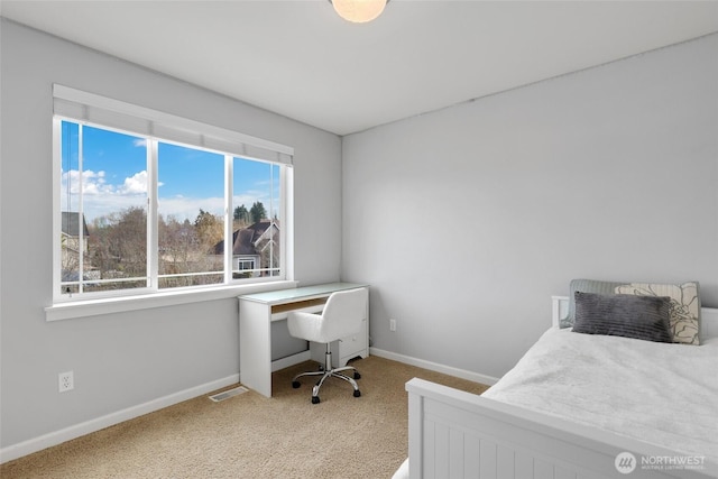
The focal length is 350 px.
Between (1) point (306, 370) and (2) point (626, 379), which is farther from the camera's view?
(1) point (306, 370)

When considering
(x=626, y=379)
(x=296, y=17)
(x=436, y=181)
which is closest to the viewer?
(x=626, y=379)

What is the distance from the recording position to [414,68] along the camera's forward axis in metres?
2.50

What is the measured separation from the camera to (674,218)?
87.4 inches

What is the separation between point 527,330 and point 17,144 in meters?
3.59

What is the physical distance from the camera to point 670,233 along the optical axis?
223 centimetres

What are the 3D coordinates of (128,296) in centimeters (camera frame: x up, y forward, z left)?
(-40, 244, 162)

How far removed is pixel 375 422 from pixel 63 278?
2.21 meters

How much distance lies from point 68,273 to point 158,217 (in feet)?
2.19

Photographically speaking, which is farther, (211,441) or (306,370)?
(306,370)

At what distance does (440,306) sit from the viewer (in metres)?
3.26

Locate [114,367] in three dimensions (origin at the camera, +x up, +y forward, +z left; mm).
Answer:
(-847, 2309, 1616)

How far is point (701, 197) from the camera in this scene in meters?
2.14

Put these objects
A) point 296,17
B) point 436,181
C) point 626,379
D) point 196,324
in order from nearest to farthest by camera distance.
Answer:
point 626,379 → point 296,17 → point 196,324 → point 436,181

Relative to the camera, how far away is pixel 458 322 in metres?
3.14

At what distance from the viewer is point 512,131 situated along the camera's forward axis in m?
2.85

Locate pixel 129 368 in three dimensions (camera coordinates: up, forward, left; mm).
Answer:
(-879, 2375, 1563)

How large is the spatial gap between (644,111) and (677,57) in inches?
13.7

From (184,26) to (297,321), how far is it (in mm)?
2116

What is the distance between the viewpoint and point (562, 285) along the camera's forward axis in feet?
8.58

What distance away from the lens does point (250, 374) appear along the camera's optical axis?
288 centimetres

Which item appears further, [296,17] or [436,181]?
[436,181]

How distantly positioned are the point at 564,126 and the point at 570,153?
21 cm
